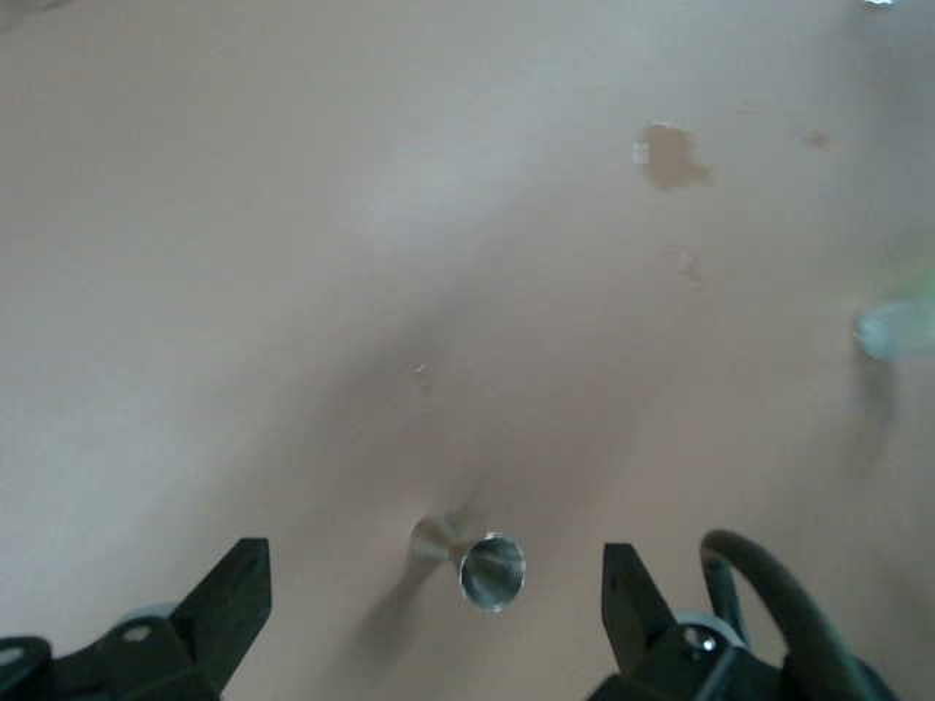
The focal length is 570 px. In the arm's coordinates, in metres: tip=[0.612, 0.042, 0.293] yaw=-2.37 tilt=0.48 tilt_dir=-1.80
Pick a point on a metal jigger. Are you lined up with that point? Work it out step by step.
Metal jigger: at (491, 573)
Where the gripper would land: (305, 497)
Gap right in the image ≈ 0.113 m
Gap up in the image ≈ -0.049 m
Image right, in the arm's axes = (cos(yaw), sin(yaw)) = (cos(-2.37), sin(-2.37)) = (-0.717, -0.697)
Image up, in the arm's axes = (-sin(yaw), cos(yaw)) = (0.697, -0.717)
Move = gap right × image right + gap up × image up = 0.113 × (-0.717, -0.697) + (-0.049) × (0.697, -0.717) = (-0.115, -0.044) m
New position = tip + move = (0.612, 0.042) + (-0.115, -0.044) = (0.497, -0.002) m
Distance to move = √((-0.115)² + (-0.044)²) = 0.123 m
Lined up (within 0.02 m)? 0.123 ≥ 0.02, so no
